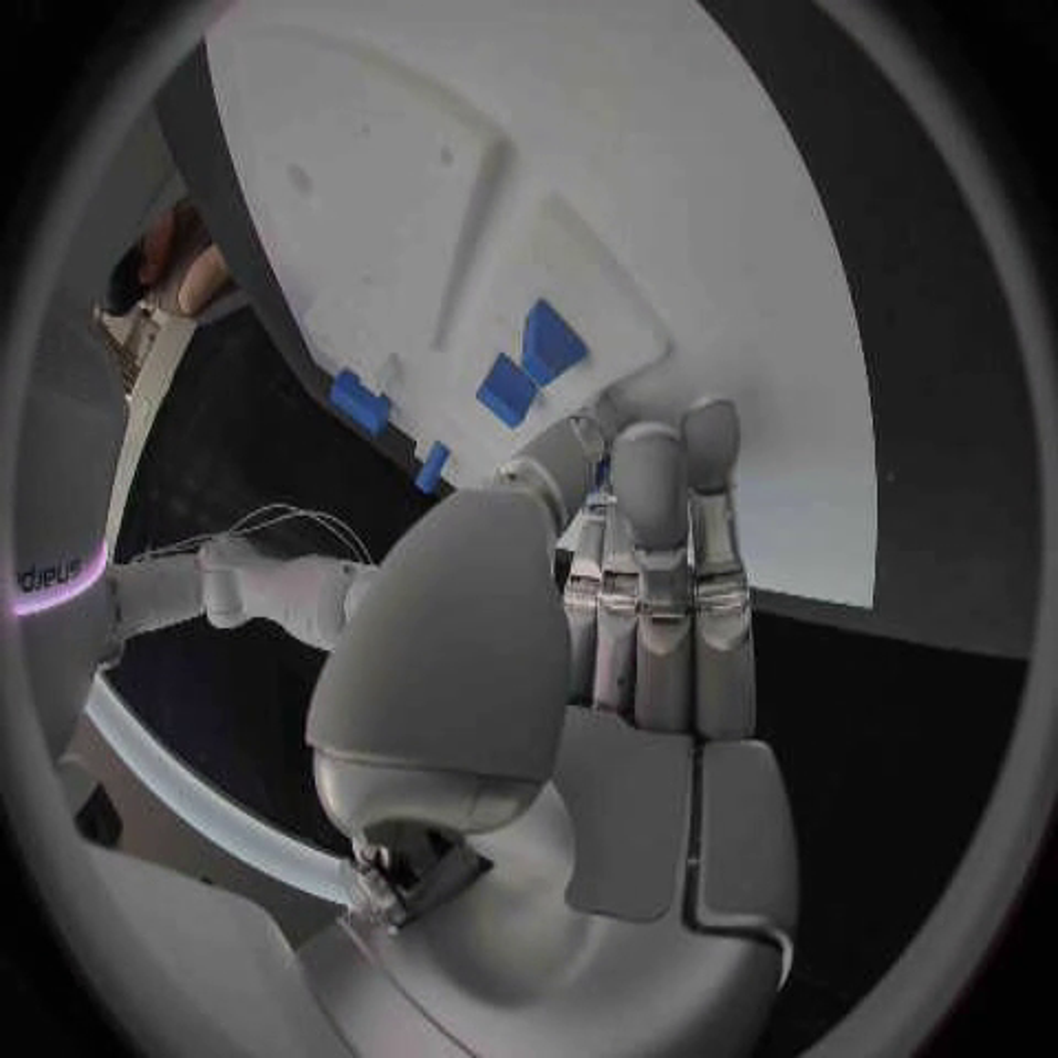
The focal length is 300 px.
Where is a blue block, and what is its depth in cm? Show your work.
Pixel: (552, 347)
Edges: (525, 324), (565, 368)
Span in the image = √((565 - 525)² + (368 - 324)²) = 59 px
Physical span ≈ 1.6 cm
Distance = focal length × physical span / span in the image = 300 × 1.6 / 59 = 8.1 cm
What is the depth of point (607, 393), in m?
0.116
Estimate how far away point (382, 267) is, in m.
0.104
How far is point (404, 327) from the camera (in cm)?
14.1
